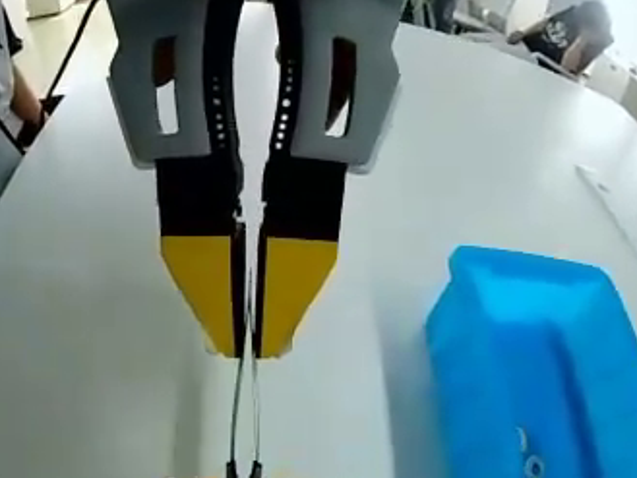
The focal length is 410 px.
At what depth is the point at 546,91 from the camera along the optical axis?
0.644 metres

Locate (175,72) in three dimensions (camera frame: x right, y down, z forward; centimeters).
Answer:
(-3.6, -4.6, 9.8)

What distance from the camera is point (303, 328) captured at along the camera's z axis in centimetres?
20.2

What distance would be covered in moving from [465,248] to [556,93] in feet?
2.263

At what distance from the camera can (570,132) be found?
51.7cm

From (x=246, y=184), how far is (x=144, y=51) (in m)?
0.181

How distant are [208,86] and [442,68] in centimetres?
54.3

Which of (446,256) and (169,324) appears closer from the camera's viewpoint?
(169,324)

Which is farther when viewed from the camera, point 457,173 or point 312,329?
point 457,173

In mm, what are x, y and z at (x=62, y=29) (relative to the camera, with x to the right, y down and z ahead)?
(-2050, -1913, 2686)

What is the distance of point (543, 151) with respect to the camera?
42.8 centimetres

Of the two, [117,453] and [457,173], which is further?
[457,173]

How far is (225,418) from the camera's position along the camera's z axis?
0.525 feet

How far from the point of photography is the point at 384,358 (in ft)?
0.649

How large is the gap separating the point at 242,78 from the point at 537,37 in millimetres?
2225

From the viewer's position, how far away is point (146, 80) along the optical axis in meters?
0.098

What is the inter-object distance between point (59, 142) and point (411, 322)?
29.7 centimetres

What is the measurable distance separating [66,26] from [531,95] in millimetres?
3699

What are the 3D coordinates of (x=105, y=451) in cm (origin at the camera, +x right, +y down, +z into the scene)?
(-8.7, 8.8, 13.6)

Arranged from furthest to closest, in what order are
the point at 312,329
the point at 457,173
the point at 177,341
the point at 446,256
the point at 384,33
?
1. the point at 457,173
2. the point at 446,256
3. the point at 312,329
4. the point at 177,341
5. the point at 384,33

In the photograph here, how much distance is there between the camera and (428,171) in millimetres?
330

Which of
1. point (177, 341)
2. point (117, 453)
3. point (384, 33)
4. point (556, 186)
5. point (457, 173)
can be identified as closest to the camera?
point (384, 33)

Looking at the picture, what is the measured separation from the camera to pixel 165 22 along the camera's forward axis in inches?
3.62
